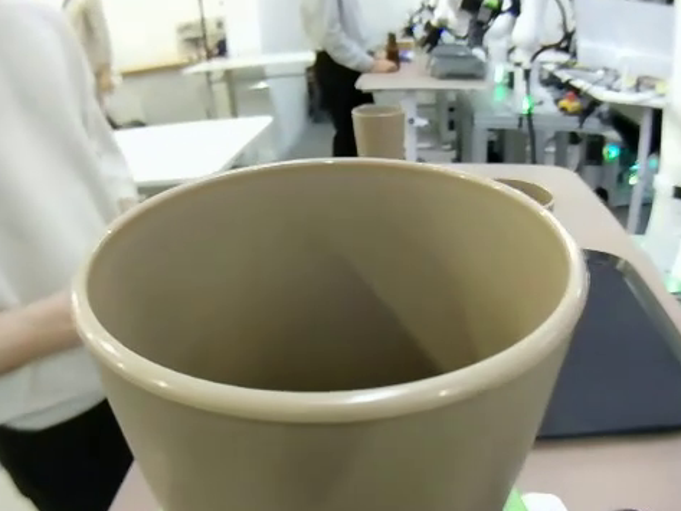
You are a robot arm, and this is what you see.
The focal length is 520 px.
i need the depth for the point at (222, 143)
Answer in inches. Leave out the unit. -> 54
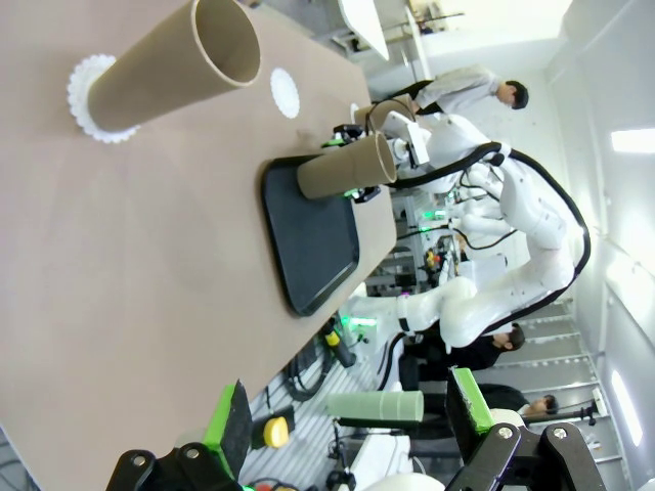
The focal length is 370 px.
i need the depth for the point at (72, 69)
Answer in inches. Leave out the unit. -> 10
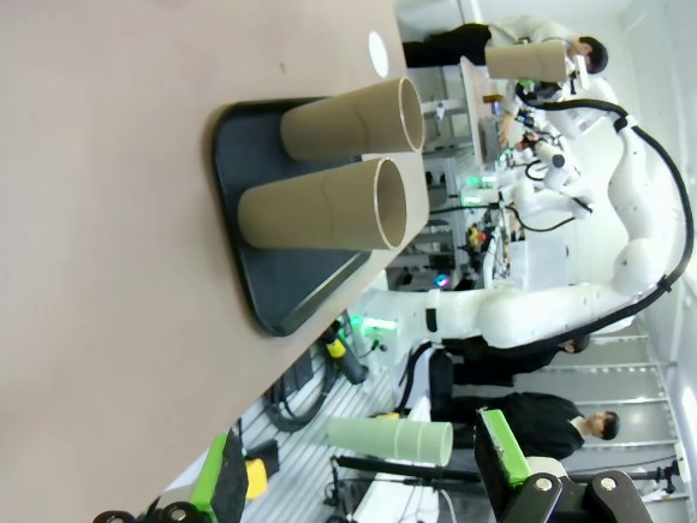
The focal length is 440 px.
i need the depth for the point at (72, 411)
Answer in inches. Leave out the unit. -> 10
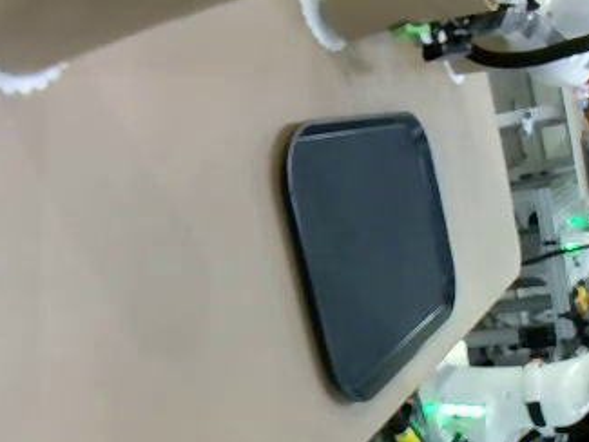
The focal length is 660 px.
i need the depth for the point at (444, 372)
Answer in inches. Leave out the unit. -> 44
